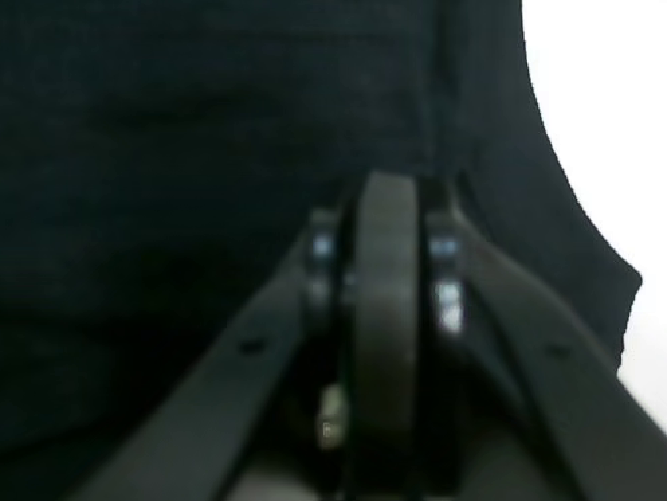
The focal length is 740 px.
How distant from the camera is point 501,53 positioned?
0.180 m

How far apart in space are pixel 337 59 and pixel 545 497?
0.129m

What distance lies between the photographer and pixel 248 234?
0.573ft

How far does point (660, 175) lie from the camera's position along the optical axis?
0.200 meters

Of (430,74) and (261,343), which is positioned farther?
(430,74)

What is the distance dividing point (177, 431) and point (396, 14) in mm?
131

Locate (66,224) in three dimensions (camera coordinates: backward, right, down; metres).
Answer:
(-0.173, -0.060, -0.005)

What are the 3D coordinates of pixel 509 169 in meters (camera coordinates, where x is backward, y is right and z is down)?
(-0.180, 0.044, -0.020)

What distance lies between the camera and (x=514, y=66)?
0.181 m

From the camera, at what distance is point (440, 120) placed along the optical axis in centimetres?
17.7

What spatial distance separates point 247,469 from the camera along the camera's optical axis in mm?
71

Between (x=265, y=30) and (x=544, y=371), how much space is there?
12.4cm

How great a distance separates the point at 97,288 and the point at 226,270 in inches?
1.13

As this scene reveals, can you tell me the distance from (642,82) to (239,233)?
0.119 m

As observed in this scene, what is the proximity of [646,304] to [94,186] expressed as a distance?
0.146 meters

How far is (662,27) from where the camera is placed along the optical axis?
0.203 m

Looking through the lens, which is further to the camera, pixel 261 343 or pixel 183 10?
pixel 183 10

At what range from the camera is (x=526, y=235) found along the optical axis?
0.587ft

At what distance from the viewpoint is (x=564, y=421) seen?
2.78 inches

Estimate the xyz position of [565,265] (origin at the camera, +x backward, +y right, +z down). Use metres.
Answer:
(-0.180, 0.058, 0.004)

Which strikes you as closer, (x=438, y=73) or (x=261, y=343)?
(x=261, y=343)
